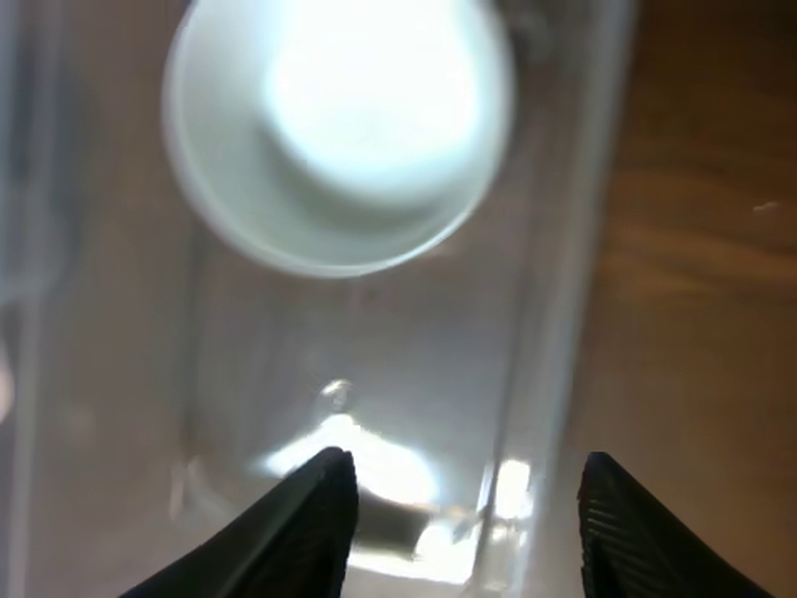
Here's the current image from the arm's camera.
lateral correction for the white bowl at pixel <339, 135>: left: 1.9 inches
fingers to the white bowl at pixel <339, 135> forward along the approach axis: 5.8 inches
tool-frame up/down offset to the white bowl at pixel <339, 135>: up: 1.6 inches
